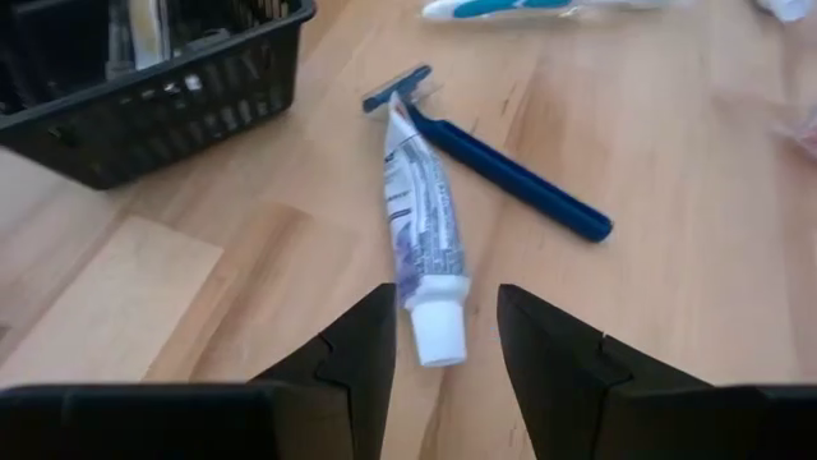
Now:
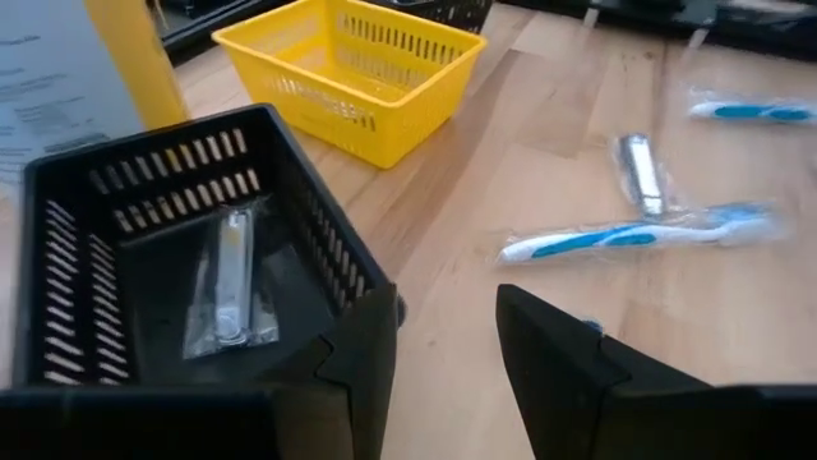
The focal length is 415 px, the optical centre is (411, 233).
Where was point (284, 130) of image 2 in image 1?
out of view
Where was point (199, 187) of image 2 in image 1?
out of view
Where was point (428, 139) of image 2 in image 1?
out of view
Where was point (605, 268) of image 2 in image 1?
[523, 30]
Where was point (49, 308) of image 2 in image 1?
out of view
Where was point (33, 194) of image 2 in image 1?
out of view
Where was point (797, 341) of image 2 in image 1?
[680, 84]
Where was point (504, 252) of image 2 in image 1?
[426, 9]
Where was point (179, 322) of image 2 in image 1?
[100, 77]
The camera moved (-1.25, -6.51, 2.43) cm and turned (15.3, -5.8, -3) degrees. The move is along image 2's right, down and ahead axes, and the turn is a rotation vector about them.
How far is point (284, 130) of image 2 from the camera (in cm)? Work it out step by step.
Match in image 1: out of view, so can't triangulate
Estimated depth: about 20.4 cm
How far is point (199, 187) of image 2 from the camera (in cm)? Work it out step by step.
Match in image 1: out of view, so can't triangulate
Estimated depth: about 23.0 cm
